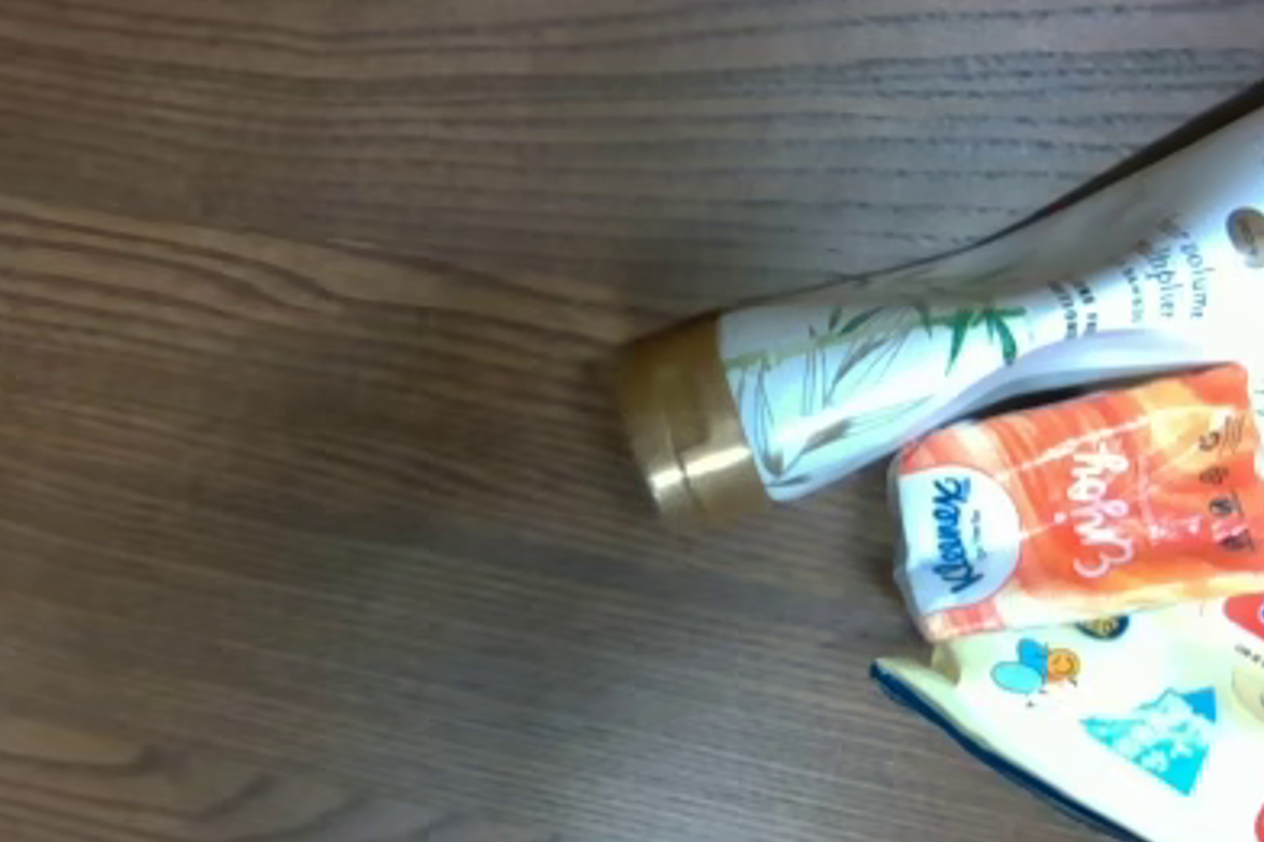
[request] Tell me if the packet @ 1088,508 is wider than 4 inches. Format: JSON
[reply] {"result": false}
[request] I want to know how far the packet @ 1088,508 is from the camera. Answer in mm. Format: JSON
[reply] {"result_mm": 233}
